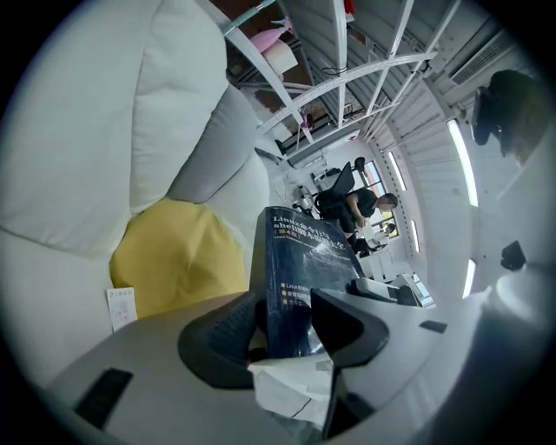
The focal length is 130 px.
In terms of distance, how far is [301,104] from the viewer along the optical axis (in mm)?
688

